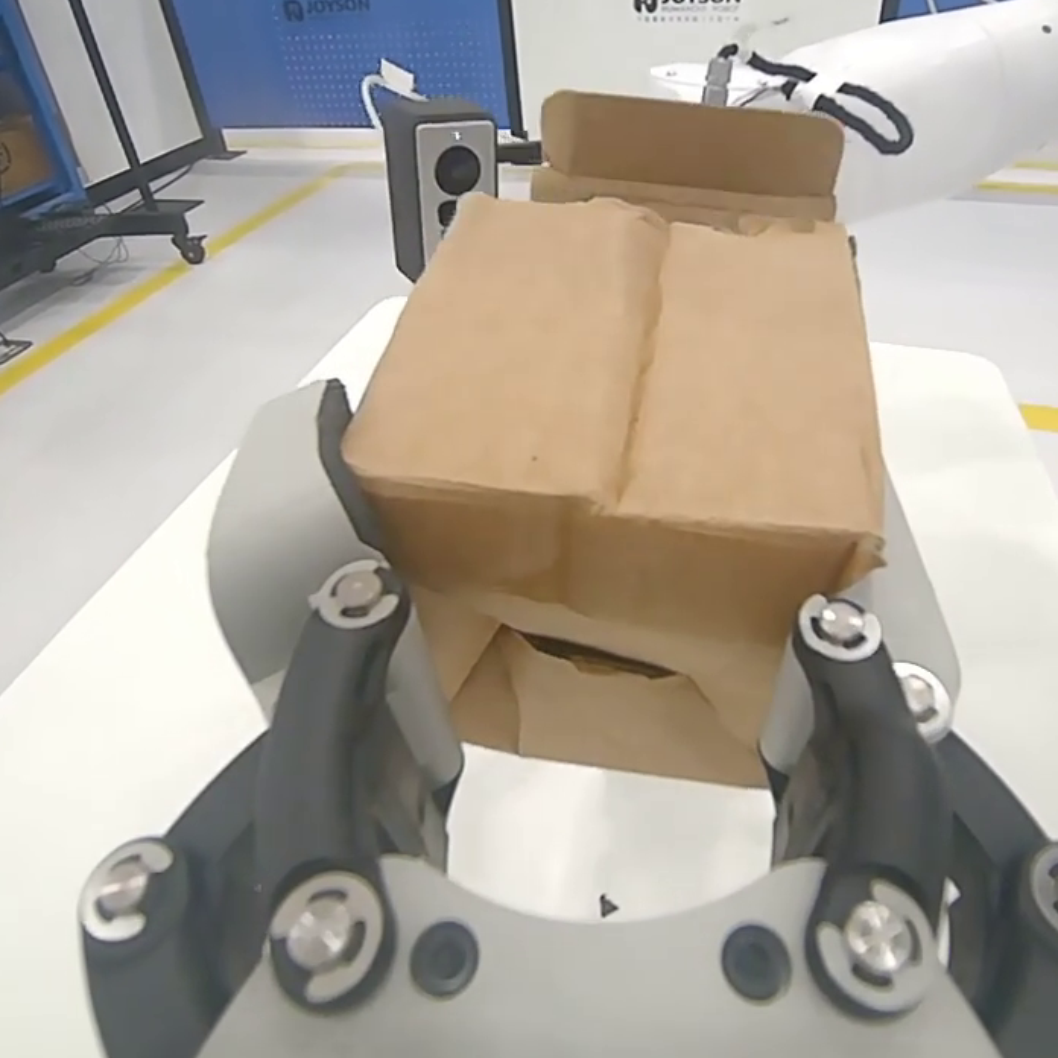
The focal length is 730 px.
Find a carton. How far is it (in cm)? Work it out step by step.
Location: (613, 443)
Edges: (359, 408), (881, 460)
Size in the image = √((881 − 359)² + (460 − 408)²) = 525 px
Real size ≈ 7.4 cm
Depth = focal length × real size / size in the image = 730 × 7.4 / 525 = 10.3 cm
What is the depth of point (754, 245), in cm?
13.1
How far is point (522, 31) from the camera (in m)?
2.860
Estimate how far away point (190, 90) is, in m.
3.280
